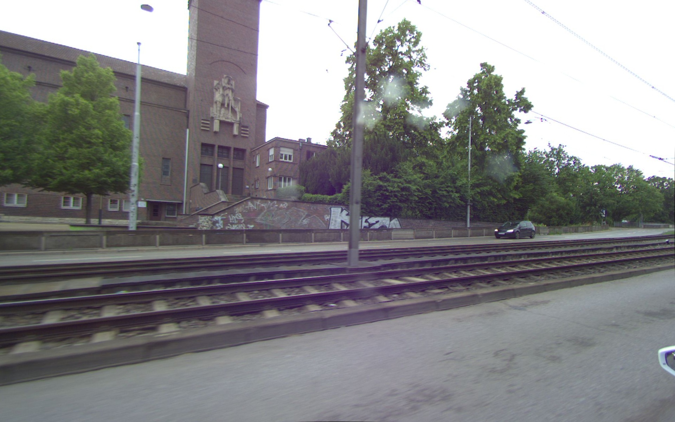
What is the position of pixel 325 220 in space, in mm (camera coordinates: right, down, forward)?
(-1049, 477, 23994)

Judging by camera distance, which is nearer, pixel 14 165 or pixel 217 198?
pixel 14 165

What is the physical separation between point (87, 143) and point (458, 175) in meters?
28.3

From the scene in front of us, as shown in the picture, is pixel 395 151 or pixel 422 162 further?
pixel 422 162

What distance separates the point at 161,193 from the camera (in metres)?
41.7

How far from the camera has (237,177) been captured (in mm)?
44075

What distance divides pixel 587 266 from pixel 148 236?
57.2 feet

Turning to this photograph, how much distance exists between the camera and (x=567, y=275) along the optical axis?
24.9 ft

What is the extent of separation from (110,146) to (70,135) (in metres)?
3.20

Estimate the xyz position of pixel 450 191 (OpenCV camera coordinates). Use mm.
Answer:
(9393, -1800, 29319)

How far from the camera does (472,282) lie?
23.5 feet

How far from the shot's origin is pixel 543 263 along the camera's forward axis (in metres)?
10.5

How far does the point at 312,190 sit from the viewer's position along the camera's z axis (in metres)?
34.5

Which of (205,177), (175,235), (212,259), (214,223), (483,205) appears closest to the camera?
(212,259)

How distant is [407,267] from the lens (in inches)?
333

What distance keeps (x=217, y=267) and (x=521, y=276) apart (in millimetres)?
7109

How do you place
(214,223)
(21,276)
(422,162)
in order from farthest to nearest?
(422,162), (214,223), (21,276)

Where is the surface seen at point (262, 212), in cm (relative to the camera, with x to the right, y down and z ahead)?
(-484, -5, 2163)

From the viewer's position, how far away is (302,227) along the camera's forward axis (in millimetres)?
20978

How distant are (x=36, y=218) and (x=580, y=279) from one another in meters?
45.8

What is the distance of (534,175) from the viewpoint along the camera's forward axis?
3654cm

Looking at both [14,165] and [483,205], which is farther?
[483,205]

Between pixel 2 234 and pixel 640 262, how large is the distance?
805 inches
